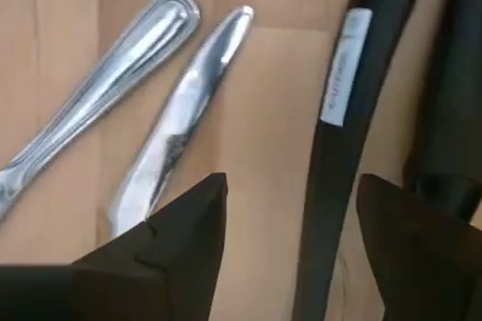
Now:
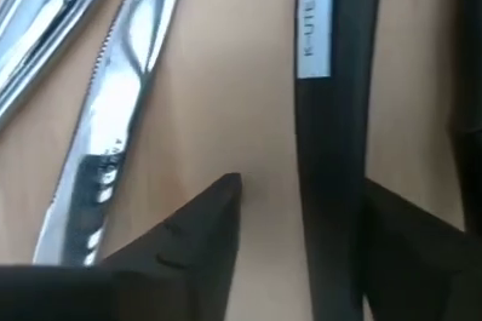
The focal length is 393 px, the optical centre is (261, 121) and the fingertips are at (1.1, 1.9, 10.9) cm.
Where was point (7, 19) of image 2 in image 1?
[128, 44]
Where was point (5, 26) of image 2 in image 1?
[125, 47]
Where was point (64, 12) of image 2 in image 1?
[164, 45]
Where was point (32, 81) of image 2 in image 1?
[133, 85]
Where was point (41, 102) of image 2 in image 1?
[136, 100]
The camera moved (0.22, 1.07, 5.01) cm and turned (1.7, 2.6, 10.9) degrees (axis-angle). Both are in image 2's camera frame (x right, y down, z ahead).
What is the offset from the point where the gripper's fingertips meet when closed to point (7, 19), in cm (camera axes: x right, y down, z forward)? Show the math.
Same point in image 1: (128, 44)
Lens distortion: small
Corrected for the turn = (128, 44) rotated by (-1.7, -2.6, -10.9) degrees = (97, 83)
Parallax in x = 97 - 7 = 90 px
Pixels from centre = 97 - 261 = -164 px
Depth = (focal length × move right - pixels from centre × move ahead) / parallax = (393 × 0.22 - (-164) × 5.01) / 90 = (86.46 - (-821.64)) / 90 = 908.1 / 90 = 10.1 cm
Right of the camera = (x - centre x) × depth / focal length = (7 - 261) × 10.1 / 393 = -6.5 cm
Down from the camera = (y - centre y) × depth / focal length = (19 - 121) × 10.1 / 393 = -2.6 cm
From the fingertips = (right, down, depth) - fingertips = (-6.5, -2.6, 10.1) - (1.1, 1.9, 10.9) = (-7.6, -4.5, -0.8) cm
If I closed now, would that point be between the fingertips? no
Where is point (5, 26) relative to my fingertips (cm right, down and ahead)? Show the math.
Same point in image 1: (125, 47)
Lens distortion: small
Corrected for the turn = (125, 47) rotated by (-1.7, -2.6, -10.9) degrees = (95, 87)
Parallax in x = 95 - 5 = 90 px
Pixels from centre = 95 - 261 = -166 px
Depth = (focal length × move right - pixels from centre × move ahead) / parallax = (393 × 0.22 - (-166) × 5.01) / 90 = (86.46 - (-831.66)) / 90 = 918.12 / 90 = 10.2 cm
Right of the camera = (x - centre x) × depth / focal length = (5 - 261) × 10.2 / 393 = -6.6 cm
Down from the camera = (y - centre y) × depth / focal length = (26 - 121) × 10.2 / 393 = -2.5 cm
From the fingertips = (right, down, depth) - fingertips = (-6.6, -2.5, 10.2) - (1.1, 1.9, 10.9) = (-7.7, -4.4, -0.7) cm
If I closed now, would that point be between the fingertips? no
